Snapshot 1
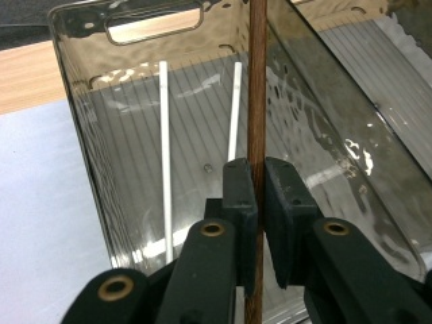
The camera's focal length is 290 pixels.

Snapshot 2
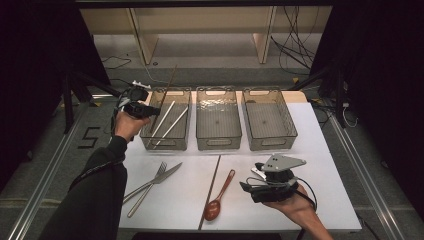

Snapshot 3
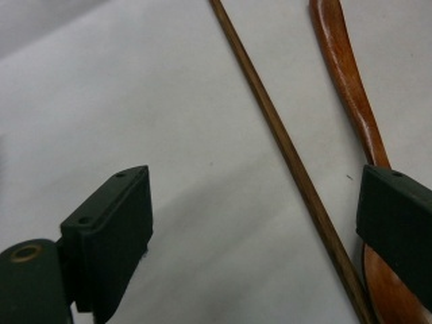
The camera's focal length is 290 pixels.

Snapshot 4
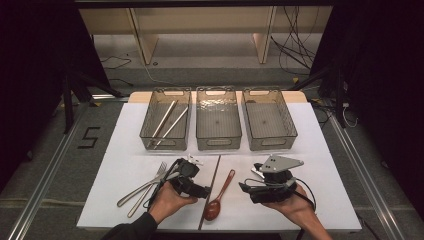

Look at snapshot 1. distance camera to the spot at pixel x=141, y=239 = 0.223 meters
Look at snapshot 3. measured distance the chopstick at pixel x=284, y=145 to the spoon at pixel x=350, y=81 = 0.047 meters
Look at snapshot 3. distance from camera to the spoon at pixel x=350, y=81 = 0.142 meters
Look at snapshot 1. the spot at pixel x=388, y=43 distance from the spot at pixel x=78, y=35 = 0.321 meters
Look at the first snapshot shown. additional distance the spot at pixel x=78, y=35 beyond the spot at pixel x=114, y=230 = 0.080 meters
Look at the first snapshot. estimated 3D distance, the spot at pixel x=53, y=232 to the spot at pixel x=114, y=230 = 0.091 meters
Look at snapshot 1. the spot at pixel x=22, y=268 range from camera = 0.216 meters
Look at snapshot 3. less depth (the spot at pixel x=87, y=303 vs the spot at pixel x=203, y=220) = the spot at pixel x=87, y=303
